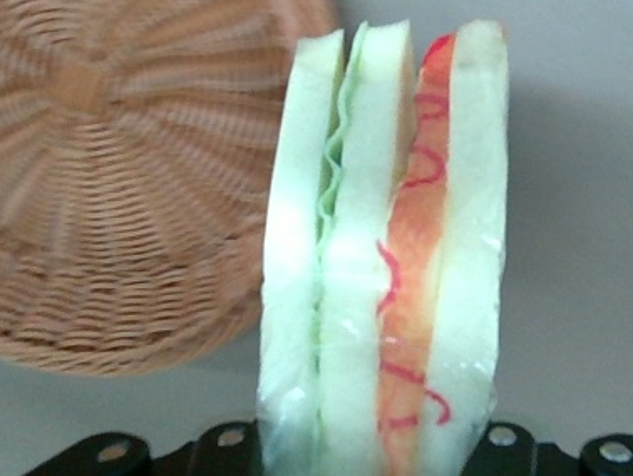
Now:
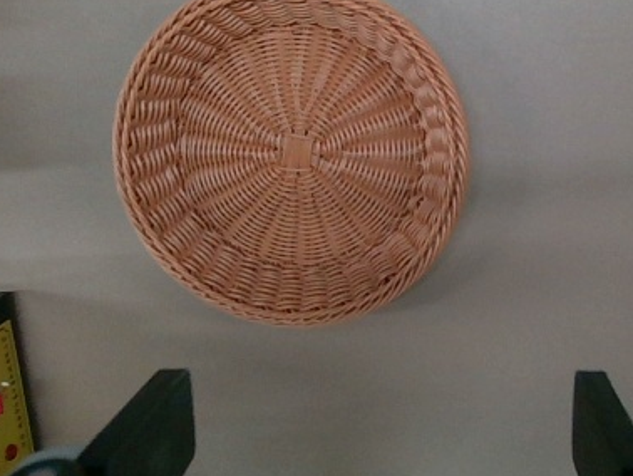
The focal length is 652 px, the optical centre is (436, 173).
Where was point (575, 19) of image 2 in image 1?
[609, 12]
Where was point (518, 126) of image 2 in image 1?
hidden
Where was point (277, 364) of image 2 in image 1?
[3, 376]
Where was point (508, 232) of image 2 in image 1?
hidden
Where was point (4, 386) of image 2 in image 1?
out of view
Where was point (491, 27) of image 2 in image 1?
out of view
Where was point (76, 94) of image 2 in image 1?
out of view
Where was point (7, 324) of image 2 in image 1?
out of view
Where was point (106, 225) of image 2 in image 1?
out of view
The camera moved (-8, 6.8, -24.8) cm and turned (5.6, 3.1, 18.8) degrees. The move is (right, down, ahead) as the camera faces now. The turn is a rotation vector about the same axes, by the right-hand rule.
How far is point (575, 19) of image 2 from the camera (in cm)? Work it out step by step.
Match in image 1: (609, 12)
Lens distortion: small
With the camera's turn undone = (609, 12) rotated by (-5.6, -3.1, -18.8) degrees = (520, 39)
Parallax in x = 520 - 575 = -55 px
Pixels from centre = 520 - 436 = 84 px
Depth = (focal length * move right - pixels from centre * move ahead) / parallax = (652 * (-8) - 84 * (-24.8)) / (-55) = (-5216 - (-2083.2)) / (-55) = -3132.8 / (-55) = 57.0 cm
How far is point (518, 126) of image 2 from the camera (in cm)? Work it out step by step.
Match in image 1: hidden, so can't triangulate
Depth by eye ~ 58.7 cm
